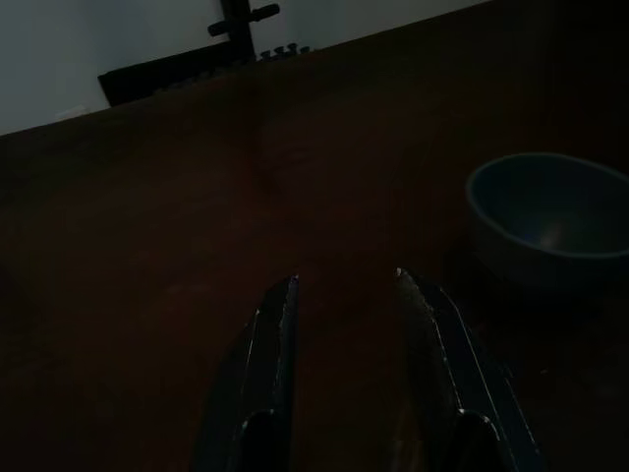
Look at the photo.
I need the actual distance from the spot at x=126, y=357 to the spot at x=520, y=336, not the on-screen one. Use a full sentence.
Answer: A straight line from the spot at x=126, y=357 to the spot at x=520, y=336 would be 8.4 inches long.
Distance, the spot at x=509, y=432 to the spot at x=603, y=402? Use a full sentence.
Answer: The distance of the spot at x=509, y=432 from the spot at x=603, y=402 is about 6.4 inches.
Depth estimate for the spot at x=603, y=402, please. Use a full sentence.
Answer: The range from the camera to the spot at x=603, y=402 is 7.2 inches.
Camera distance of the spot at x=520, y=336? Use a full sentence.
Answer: The spot at x=520, y=336 is at a depth of 8.2 inches.
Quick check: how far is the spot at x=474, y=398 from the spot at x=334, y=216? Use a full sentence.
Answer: distance from the spot at x=474, y=398 to the spot at x=334, y=216 is roughly 9.0 inches
